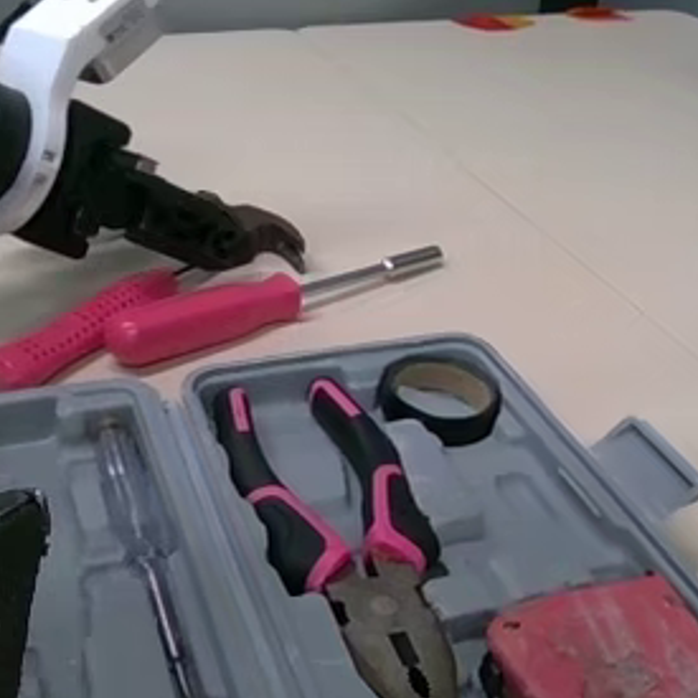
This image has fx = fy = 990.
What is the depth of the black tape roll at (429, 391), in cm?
35.7
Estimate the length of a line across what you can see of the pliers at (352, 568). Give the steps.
Real size ≈ 4.6 cm
Opposite edges: (294, 596), (432, 531)
Apparent size = √((432 - 294)² + (596 - 531)²) = 153 px
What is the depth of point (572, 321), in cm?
43.6
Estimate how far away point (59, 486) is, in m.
0.316
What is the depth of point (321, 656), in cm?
25.5
